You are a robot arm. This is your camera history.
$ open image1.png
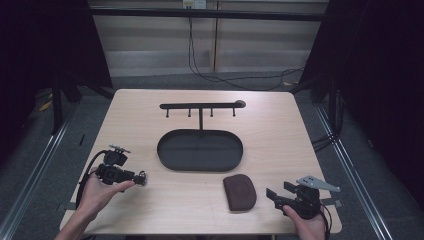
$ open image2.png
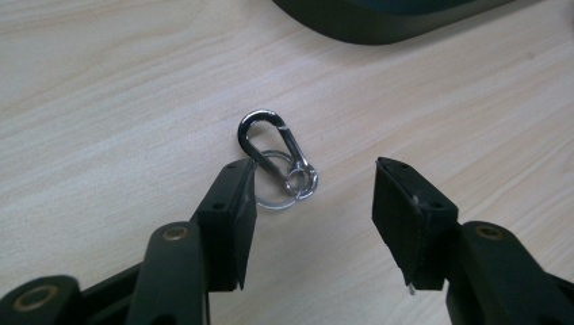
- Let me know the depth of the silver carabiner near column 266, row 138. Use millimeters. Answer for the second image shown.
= 149
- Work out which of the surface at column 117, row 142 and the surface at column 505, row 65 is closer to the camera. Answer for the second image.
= surface at column 117, row 142
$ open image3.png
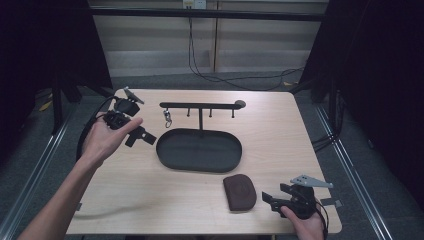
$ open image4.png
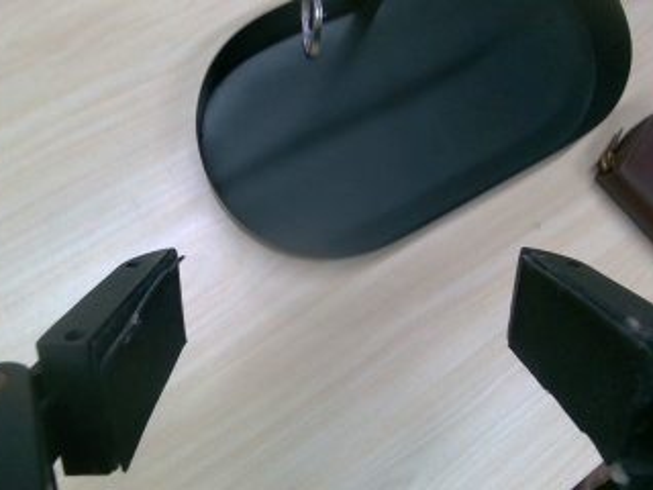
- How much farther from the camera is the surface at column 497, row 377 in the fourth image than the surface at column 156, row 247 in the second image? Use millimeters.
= 226
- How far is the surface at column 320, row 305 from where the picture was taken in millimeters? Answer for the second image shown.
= 145
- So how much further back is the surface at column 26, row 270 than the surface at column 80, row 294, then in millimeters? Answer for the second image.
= 61
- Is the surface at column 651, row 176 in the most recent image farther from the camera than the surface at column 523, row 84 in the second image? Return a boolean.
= True
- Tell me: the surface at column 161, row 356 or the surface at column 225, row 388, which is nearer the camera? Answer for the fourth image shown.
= surface at column 161, row 356
